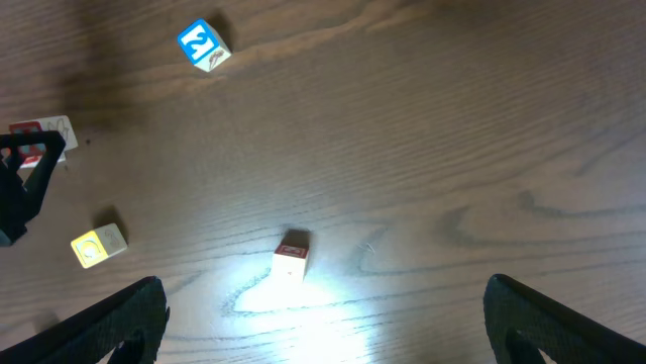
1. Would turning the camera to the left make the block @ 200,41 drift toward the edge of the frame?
no
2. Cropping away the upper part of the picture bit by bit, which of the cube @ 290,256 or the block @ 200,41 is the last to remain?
the cube
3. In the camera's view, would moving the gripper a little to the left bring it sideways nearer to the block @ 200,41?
yes
